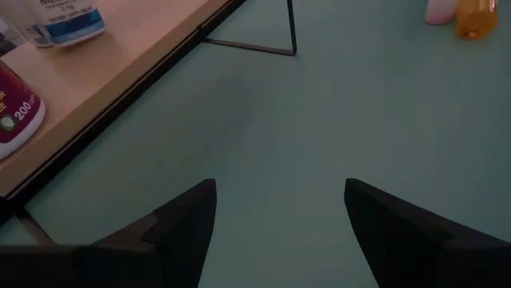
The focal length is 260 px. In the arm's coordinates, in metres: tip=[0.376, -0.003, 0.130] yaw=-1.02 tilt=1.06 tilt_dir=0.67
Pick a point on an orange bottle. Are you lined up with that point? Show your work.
Orange bottle: pixel (476, 29)
Where the gripper would land if it went straight down: (304, 275)
Offset right in the picture ≈ 0.247 m
Offset up in the picture ≈ 0.267 m
Picture right, in the arm's axes = (cos(yaw), sin(yaw)) = (cos(-1.02), sin(-1.02)) = (0.523, -0.852)
Picture up, in the arm's axes = (-sin(yaw), cos(yaw)) = (0.852, 0.523)
Move = offset right × picture right + offset up × picture up = 0.247 × (0.523, -0.852) + 0.267 × (0.852, 0.523) = (0.357, -0.071) m
Target = tip + move = (0.376, -0.003) + (0.357, -0.071) = (0.733, -0.074) m
Distance to move = √(0.357² + (-0.071)²) = 0.364 m
Lined up (within 0.02 m)? 0.364 ≥ 0.02, so no
